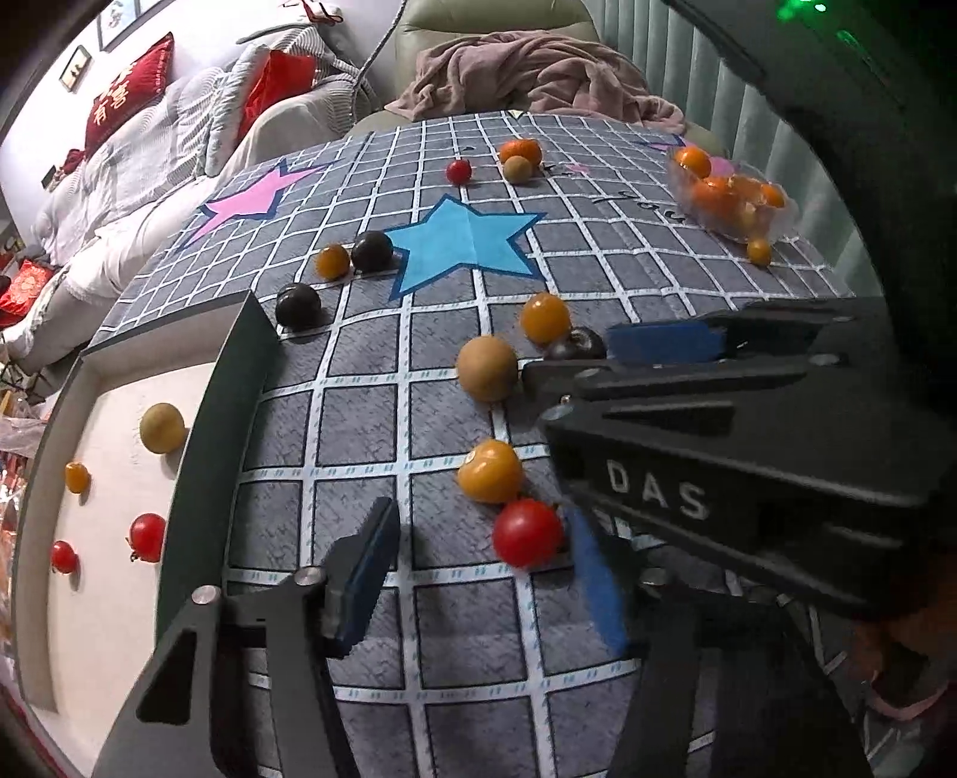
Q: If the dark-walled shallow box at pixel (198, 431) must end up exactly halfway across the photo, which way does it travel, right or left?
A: Right
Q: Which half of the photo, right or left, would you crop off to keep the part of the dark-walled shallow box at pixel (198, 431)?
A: Right
